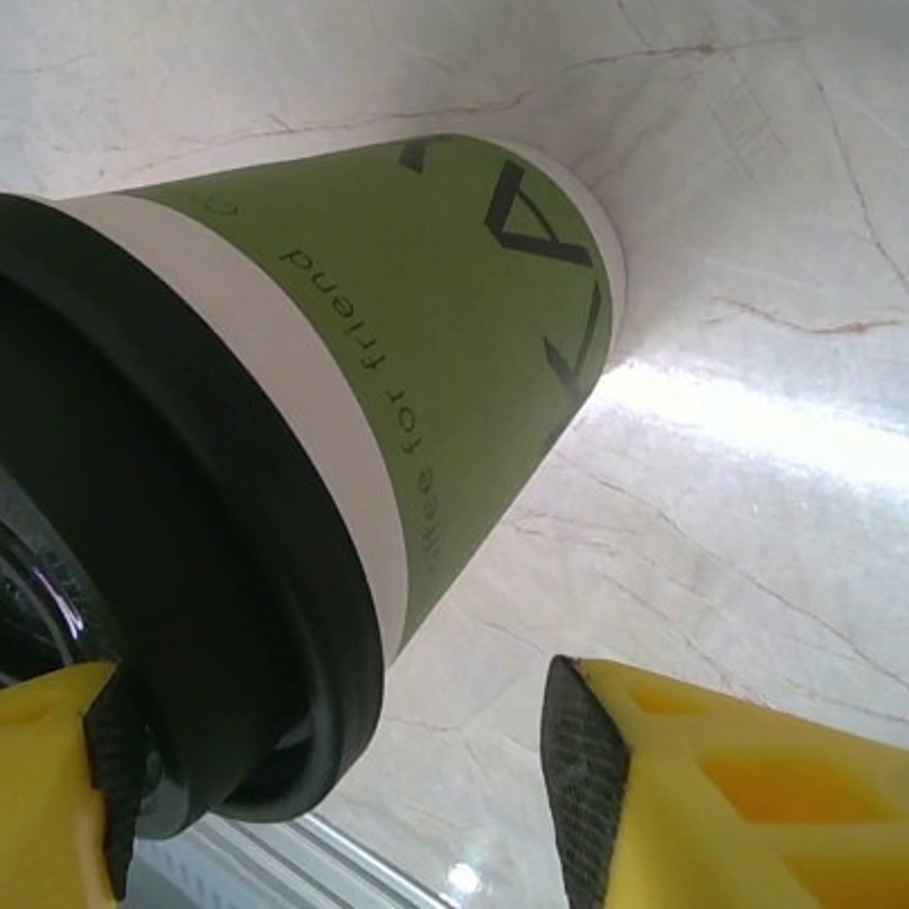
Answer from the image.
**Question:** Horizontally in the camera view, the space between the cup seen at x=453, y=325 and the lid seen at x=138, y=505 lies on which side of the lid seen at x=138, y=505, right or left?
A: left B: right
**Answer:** B

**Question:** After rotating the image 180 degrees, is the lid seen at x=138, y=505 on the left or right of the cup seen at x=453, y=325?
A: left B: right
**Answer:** B

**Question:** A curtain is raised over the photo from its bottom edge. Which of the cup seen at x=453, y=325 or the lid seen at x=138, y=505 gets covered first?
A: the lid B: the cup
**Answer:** A

